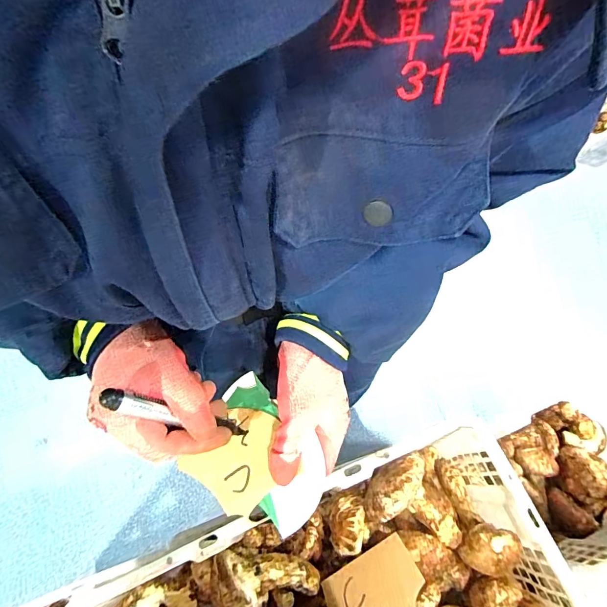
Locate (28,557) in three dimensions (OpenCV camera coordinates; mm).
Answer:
(-782, 723, 1106)

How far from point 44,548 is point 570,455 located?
1.363m

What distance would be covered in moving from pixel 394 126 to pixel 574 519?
2.102 ft

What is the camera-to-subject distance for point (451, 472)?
1.624ft

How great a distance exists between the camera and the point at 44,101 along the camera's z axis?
137 mm

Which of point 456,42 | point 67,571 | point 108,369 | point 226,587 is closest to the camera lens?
point 456,42

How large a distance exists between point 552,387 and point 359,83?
2.566m

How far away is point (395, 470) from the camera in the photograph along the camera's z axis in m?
0.431

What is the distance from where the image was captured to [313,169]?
0.586 feet

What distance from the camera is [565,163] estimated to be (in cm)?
29.2

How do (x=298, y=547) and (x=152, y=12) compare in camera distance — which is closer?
(x=152, y=12)

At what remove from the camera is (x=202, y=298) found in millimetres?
212

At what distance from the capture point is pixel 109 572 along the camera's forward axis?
2.115 ft

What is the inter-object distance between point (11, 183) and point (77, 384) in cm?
158.4

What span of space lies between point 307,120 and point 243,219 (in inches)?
1.92

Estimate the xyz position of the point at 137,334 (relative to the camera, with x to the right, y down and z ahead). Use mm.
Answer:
(-123, 23, 287)

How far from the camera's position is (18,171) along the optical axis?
15.5cm

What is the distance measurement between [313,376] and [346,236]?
14.1 cm

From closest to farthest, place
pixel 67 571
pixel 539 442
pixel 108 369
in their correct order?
pixel 108 369 < pixel 539 442 < pixel 67 571

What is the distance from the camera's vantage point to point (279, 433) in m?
0.315

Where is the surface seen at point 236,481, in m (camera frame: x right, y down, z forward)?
(-0.056, 0.151, 0.328)

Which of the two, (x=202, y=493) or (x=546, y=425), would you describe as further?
(x=202, y=493)

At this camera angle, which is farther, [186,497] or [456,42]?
[186,497]
